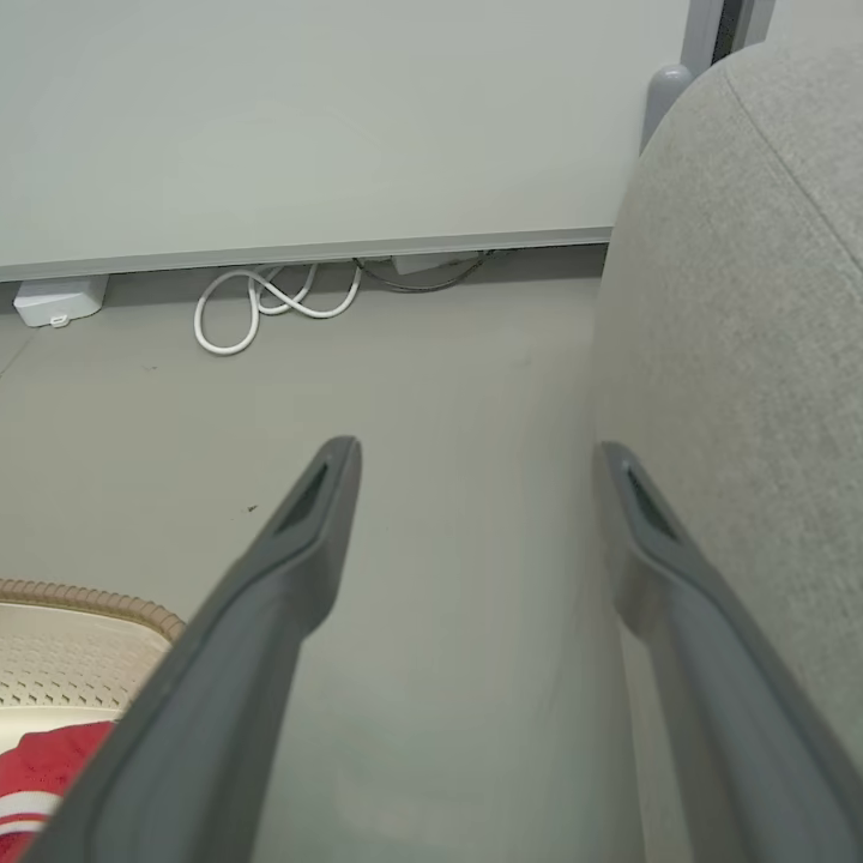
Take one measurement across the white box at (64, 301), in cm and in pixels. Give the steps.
Real span: about 9.8 cm
Opposite edges: (15, 305), (102, 299)
Apparent span = sqrt((102 - 15)^2 + (305 - 299)^2) = 87 px
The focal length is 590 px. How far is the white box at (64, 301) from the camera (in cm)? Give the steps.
Depth = focal length * real span / apparent span = 590 * 9.8 / 87 = 66.5 cm
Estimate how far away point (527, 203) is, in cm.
62.2
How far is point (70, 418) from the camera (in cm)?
60.1
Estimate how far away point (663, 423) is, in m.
0.232
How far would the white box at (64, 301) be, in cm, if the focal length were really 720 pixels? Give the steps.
Depth = focal length * real span / apparent span = 720 * 9.8 / 87 = 81.1 cm
